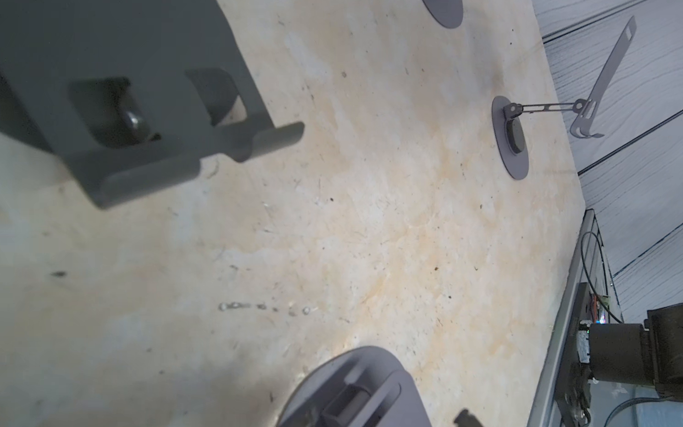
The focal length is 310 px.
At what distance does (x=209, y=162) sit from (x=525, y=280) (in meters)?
0.291

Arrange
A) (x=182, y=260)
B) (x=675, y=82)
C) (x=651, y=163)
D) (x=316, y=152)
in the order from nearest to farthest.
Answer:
1. (x=182, y=260)
2. (x=316, y=152)
3. (x=675, y=82)
4. (x=651, y=163)

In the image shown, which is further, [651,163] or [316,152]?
[651,163]

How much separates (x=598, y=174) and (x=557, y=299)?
316 mm

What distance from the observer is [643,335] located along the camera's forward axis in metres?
0.282

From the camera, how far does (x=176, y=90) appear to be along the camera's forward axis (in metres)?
0.098

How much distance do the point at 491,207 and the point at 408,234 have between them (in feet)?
0.409

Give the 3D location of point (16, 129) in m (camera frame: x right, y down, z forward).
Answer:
(-0.075, -0.018, 0.085)

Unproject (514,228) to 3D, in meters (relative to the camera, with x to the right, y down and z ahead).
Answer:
(0.170, 0.014, 0.285)

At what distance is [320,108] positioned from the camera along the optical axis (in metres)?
0.154

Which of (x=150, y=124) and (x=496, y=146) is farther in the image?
(x=496, y=146)

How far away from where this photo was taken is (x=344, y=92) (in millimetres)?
168

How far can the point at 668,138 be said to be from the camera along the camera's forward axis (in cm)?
44.1

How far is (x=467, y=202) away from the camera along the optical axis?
0.232 m

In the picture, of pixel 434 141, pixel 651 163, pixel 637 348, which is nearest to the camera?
pixel 434 141

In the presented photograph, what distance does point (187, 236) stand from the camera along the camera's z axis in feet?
0.347

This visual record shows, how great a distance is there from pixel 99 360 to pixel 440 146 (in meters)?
0.207

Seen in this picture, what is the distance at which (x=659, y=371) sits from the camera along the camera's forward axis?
25.2 centimetres

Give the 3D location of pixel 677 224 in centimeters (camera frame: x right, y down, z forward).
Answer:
(57.0, 1.3, 46.0)

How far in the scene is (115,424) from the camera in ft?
0.275

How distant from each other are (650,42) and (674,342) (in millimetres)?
413

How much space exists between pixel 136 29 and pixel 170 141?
0.028 m

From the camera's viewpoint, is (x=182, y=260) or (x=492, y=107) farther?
(x=492, y=107)
